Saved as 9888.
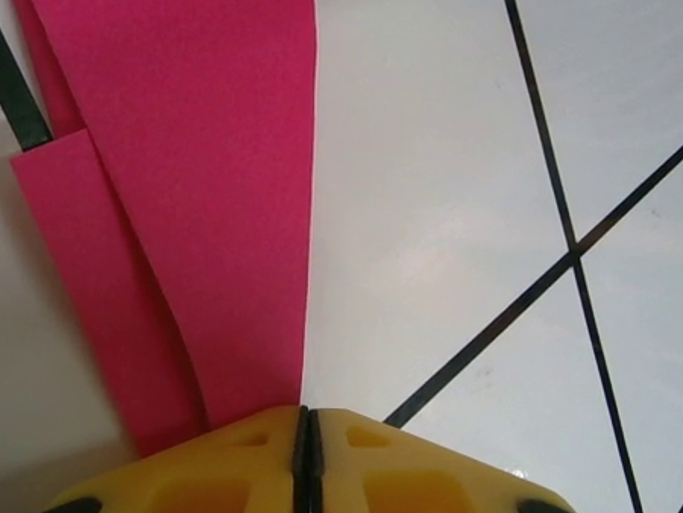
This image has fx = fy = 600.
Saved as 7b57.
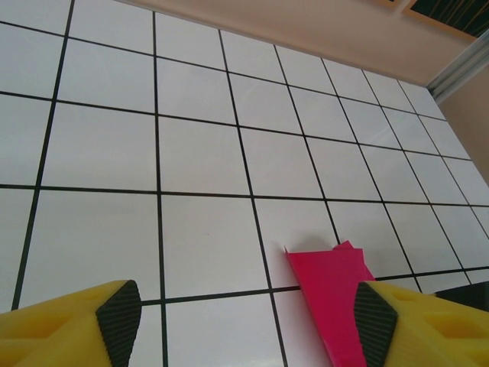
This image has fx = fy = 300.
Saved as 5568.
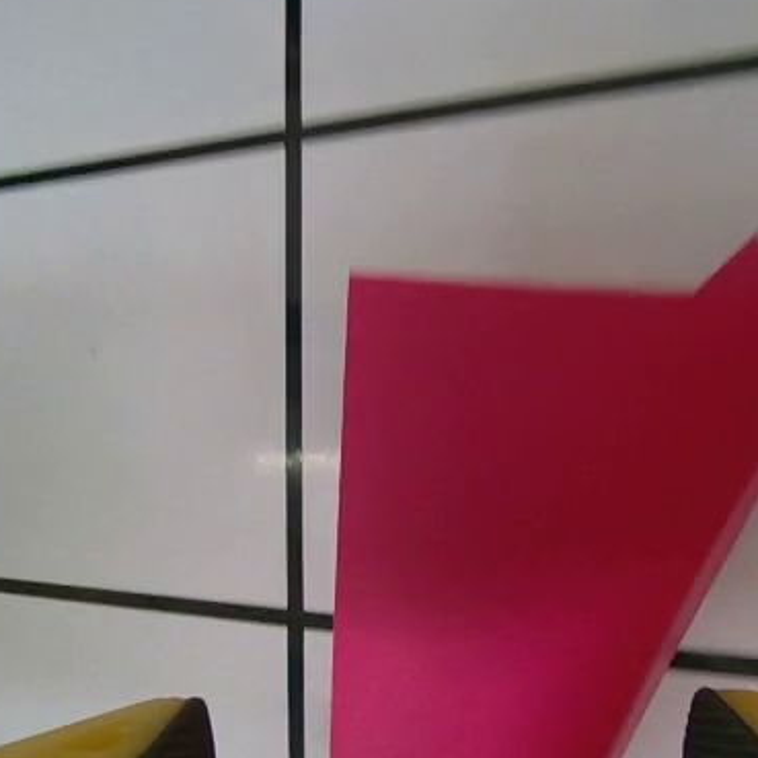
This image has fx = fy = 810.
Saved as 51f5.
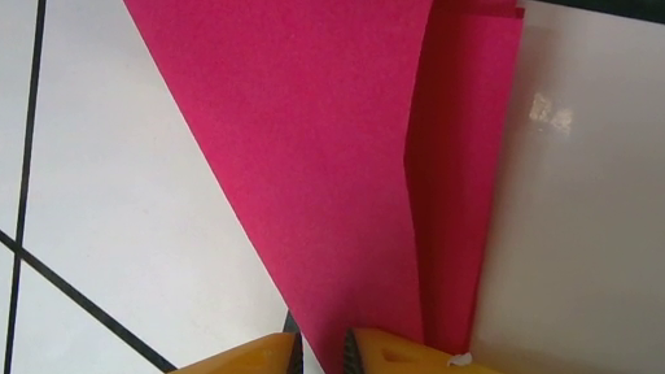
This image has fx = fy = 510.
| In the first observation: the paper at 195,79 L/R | left |
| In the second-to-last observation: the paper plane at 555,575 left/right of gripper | right |
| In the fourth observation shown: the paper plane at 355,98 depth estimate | 8.7 cm |
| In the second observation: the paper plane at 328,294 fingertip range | 22.9 cm |
